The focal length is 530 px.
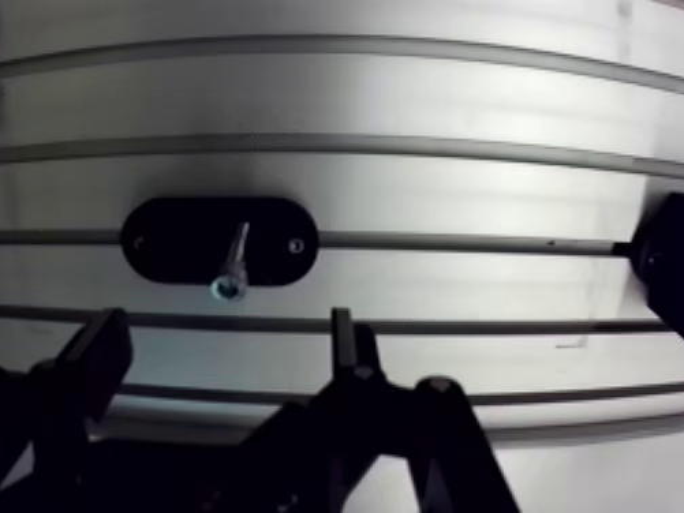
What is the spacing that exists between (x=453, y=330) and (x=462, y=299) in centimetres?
2.2

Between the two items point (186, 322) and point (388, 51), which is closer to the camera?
point (388, 51)

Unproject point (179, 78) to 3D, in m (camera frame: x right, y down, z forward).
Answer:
(-0.080, -0.089, 0.242)

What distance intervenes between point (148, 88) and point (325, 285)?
5.51 inches

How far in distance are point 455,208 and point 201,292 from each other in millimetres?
143

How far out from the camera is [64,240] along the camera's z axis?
27.4cm

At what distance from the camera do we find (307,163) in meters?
0.26

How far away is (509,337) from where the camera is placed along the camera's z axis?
0.29m

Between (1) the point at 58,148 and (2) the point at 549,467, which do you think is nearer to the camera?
(1) the point at 58,148

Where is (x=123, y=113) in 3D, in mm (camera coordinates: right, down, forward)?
(-112, -74, 246)

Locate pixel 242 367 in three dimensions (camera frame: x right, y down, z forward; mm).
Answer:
(-58, 65, 296)

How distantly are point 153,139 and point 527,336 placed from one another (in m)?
0.24

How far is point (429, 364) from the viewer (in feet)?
0.97

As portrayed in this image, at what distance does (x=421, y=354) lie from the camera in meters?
0.29

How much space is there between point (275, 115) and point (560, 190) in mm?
154

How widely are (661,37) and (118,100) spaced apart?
29.6 cm

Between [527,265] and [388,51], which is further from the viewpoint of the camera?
[527,265]

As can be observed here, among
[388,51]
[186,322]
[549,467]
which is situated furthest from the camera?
[549,467]

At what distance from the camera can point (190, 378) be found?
0.980 ft

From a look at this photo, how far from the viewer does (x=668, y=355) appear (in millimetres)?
299

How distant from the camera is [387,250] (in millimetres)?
274

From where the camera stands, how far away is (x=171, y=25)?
23.2cm

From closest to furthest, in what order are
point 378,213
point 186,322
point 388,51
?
point 388,51, point 378,213, point 186,322
